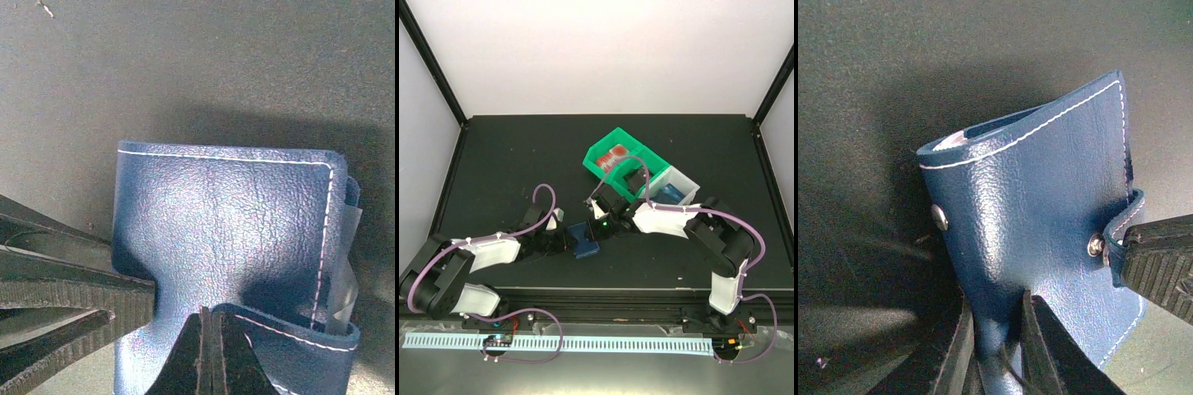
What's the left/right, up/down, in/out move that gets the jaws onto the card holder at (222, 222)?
right by 3 mm / up by 24 mm / forward by 18 mm
